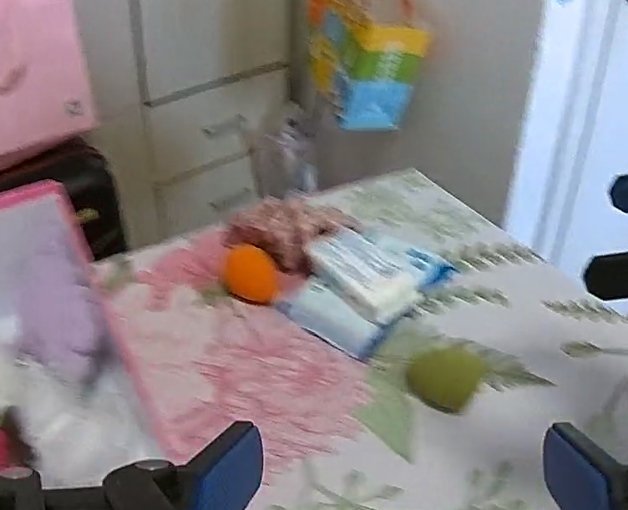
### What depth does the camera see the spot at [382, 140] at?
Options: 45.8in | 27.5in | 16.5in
45.8in

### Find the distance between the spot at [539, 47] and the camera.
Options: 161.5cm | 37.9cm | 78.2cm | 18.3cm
78.2cm

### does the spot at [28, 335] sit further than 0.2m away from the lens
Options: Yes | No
Yes

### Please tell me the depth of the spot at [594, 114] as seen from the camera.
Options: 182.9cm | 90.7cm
90.7cm

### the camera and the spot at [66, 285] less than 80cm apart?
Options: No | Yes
Yes

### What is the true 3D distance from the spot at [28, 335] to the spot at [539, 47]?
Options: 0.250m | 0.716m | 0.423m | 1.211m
0.716m

